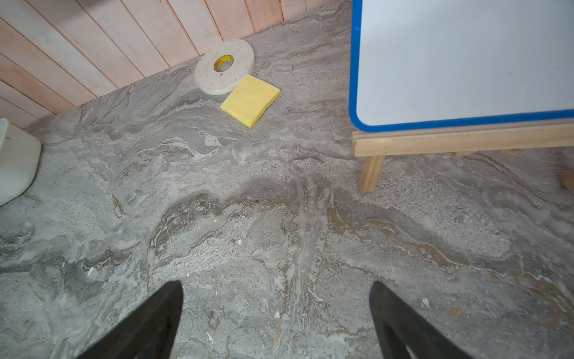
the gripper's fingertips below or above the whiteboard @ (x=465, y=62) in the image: below
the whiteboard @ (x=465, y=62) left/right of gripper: right
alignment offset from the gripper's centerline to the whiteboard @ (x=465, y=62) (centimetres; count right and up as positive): (12.5, 9.2)
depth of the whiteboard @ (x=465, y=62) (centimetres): 13.2
